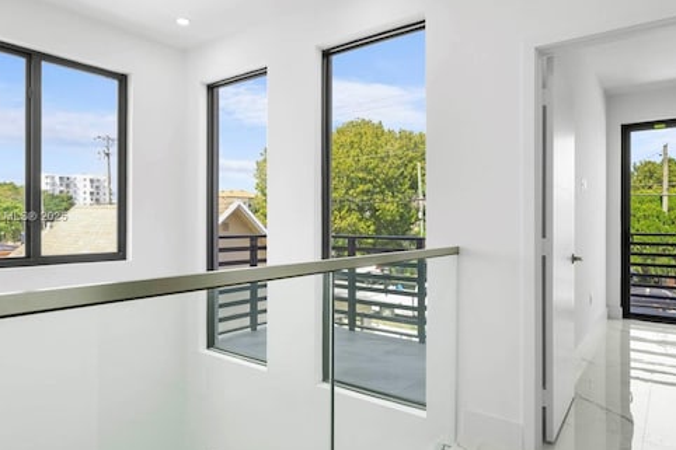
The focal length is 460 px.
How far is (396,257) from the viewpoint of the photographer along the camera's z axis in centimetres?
204

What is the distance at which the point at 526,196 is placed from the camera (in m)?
2.33

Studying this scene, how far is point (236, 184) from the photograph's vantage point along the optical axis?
4.11 metres

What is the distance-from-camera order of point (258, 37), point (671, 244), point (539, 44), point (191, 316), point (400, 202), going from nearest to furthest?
point (191, 316)
point (539, 44)
point (400, 202)
point (258, 37)
point (671, 244)

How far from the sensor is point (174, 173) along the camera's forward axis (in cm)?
424

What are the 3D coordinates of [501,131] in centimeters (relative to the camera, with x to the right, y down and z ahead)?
(86, -49, 241)

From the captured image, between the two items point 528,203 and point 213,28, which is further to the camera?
point 213,28

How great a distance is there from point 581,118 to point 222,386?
381 cm

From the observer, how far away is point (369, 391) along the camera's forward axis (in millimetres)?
2060

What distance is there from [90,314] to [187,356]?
0.35 m

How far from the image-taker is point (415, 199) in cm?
303

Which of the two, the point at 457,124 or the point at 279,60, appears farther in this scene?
the point at 279,60

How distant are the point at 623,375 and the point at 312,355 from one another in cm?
282

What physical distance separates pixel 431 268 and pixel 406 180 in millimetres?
913

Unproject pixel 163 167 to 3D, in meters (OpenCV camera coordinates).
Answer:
(-1.58, -0.52, 4.16)

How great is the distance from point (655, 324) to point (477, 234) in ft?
12.6

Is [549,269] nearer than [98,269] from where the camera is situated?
Yes

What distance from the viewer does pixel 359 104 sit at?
3.28 metres

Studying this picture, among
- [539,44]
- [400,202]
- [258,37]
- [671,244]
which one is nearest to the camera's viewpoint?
[539,44]

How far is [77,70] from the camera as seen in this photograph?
12.0 feet

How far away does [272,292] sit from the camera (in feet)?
5.25

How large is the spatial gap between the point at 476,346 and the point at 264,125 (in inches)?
96.8

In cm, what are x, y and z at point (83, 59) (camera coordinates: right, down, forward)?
(-200, -130, 359)
